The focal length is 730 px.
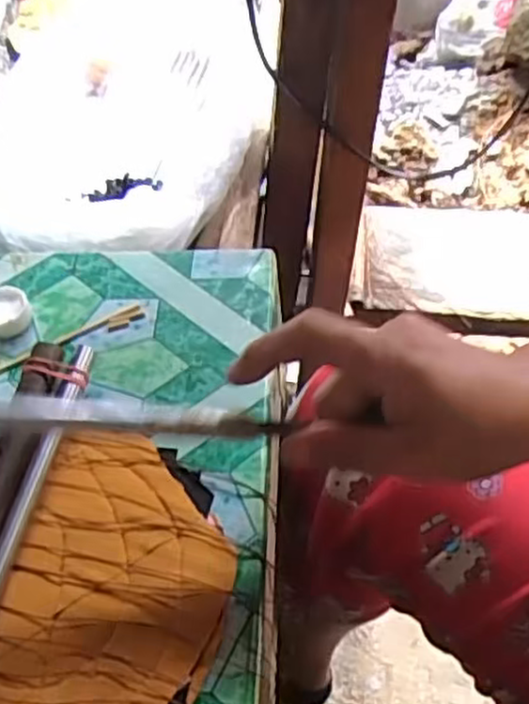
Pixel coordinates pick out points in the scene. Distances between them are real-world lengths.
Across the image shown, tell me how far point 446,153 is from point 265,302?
3.117ft

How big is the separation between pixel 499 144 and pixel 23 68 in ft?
2.709

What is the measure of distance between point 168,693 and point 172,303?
0.231 m

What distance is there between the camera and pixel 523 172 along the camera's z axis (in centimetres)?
123.3

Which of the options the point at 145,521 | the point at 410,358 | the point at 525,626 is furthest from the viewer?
the point at 525,626

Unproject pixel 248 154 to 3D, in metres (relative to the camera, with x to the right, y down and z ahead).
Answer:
(-0.014, -0.173, 0.658)

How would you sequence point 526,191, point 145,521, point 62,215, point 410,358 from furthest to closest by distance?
point 526,191 > point 62,215 > point 145,521 > point 410,358

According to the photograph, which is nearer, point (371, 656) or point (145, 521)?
point (145, 521)

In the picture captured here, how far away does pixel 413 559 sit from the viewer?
0.431 metres

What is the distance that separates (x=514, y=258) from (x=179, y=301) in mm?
586

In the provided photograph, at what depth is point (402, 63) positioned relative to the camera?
146.6cm

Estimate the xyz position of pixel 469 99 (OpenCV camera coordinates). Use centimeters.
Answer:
(35.9, -43.8, 130.0)

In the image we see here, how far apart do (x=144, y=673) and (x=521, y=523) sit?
0.221 meters

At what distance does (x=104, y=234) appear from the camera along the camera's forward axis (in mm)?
534

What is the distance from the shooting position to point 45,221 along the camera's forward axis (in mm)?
551

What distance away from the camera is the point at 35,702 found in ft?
0.982

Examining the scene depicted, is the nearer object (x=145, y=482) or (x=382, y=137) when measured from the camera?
(x=145, y=482)

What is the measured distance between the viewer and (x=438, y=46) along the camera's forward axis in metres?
1.439

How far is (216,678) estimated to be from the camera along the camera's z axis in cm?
30.5

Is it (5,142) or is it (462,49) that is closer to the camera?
(5,142)

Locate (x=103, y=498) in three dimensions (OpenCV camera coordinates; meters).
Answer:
(-0.080, 0.074, 0.360)

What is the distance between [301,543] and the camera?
19.60 inches

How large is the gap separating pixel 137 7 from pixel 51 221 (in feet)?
0.911
